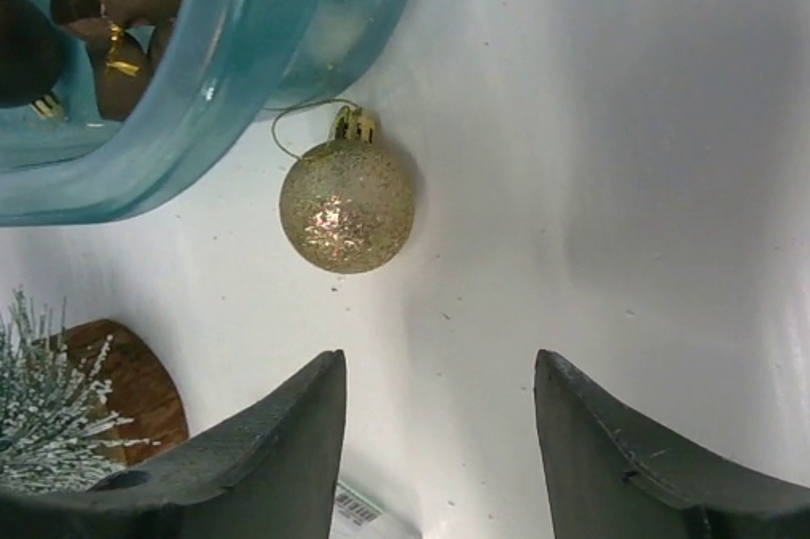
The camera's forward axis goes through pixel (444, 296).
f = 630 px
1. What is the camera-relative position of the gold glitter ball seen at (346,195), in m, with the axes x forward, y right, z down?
(0.164, -0.026, -0.026)
